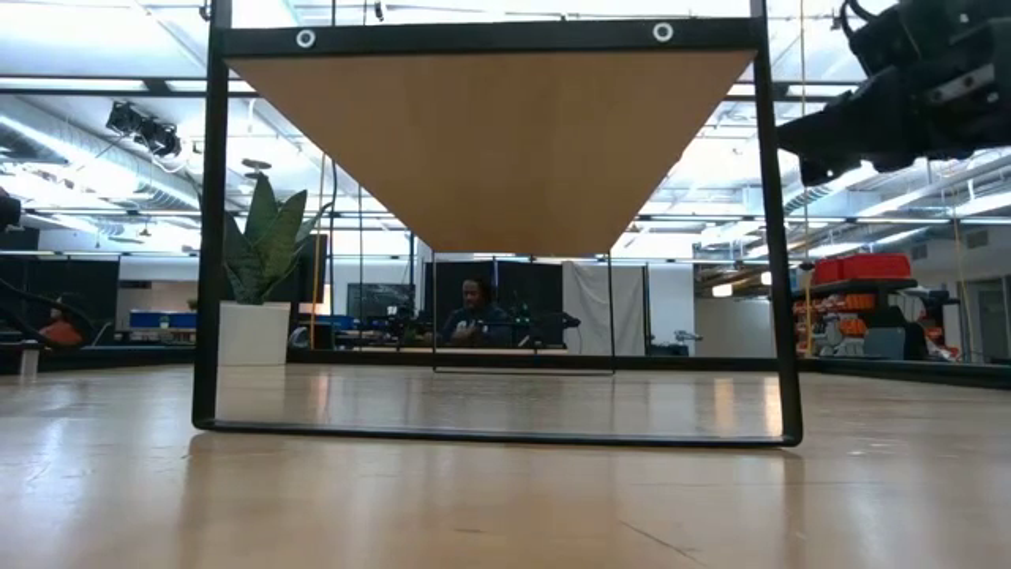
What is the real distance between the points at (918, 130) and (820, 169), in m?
0.119
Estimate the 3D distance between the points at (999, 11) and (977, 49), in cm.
10.2
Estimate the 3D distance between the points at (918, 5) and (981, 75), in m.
0.090
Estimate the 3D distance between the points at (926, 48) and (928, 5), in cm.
2.7
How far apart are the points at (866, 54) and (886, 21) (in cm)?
3.0
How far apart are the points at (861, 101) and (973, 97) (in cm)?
5.8
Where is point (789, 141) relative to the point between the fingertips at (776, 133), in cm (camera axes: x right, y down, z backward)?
0.6, 0.7, 0.5
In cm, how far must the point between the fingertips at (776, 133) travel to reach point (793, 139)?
1.3
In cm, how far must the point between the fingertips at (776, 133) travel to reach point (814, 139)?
2.5
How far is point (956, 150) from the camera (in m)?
0.377
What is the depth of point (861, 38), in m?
0.392
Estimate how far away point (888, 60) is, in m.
0.381
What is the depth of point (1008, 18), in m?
0.285
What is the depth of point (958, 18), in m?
0.336
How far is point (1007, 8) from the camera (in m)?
0.364
